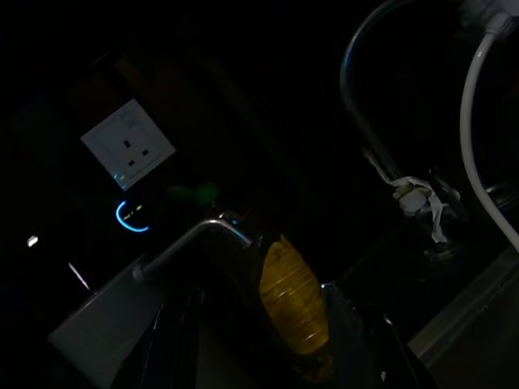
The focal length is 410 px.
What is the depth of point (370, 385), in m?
0.07
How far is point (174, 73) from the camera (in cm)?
51.3
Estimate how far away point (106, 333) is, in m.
0.35
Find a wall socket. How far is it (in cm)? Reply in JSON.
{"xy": [128, 144], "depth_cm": 49.5}
